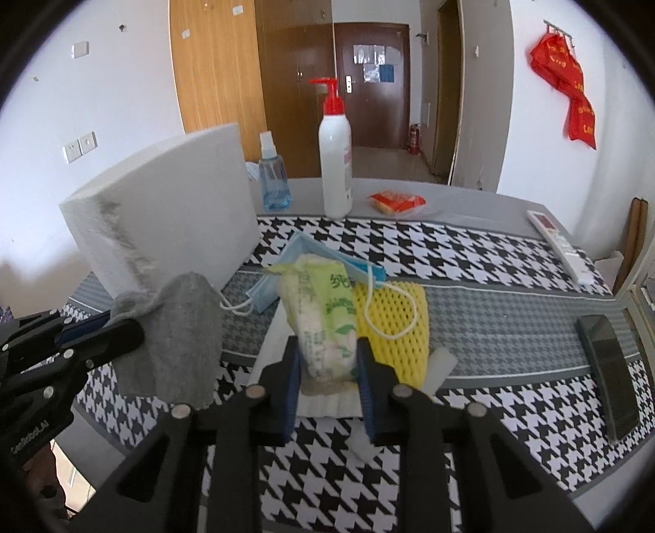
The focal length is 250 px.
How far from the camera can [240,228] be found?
27.4 cm

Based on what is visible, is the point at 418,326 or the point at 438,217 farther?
the point at 438,217

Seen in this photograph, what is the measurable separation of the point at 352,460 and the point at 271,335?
12.4cm

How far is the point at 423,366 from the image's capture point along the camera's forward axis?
161mm

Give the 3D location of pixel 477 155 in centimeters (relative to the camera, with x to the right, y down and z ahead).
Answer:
(96.6, -79.8, 126.5)

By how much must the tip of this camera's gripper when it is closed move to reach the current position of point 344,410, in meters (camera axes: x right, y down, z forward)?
(0.010, 0.056, 0.031)

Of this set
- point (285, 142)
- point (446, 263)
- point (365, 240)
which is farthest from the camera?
point (285, 142)

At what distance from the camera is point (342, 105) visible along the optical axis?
0.267 metres

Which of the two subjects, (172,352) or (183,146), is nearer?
(172,352)

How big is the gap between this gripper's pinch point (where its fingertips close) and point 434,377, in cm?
9.6

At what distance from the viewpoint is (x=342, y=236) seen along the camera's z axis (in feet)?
1.063

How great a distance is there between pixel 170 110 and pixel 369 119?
2.882 m

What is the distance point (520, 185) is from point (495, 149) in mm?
236

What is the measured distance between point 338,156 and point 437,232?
0.167 m

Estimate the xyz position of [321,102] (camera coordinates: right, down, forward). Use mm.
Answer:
(-68, -1881, 2203)

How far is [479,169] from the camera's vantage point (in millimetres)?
1259

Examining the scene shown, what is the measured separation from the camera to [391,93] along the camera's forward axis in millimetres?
2742

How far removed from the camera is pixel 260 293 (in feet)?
0.732

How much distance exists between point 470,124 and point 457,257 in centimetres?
168.0

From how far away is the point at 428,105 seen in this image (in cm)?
236.3

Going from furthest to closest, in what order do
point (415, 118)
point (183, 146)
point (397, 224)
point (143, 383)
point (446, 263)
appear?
point (415, 118) > point (397, 224) > point (446, 263) > point (183, 146) > point (143, 383)

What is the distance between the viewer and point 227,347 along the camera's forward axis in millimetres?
209

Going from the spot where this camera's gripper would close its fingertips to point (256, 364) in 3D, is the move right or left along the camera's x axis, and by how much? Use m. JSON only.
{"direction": "left", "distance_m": 0.060}

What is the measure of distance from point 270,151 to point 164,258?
238 mm

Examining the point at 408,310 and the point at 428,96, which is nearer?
the point at 408,310

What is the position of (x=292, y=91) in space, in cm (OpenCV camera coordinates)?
(-25.2, -134.5, 142.4)

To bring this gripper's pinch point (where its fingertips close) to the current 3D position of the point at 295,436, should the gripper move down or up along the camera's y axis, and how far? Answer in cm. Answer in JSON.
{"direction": "down", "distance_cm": 7.5}
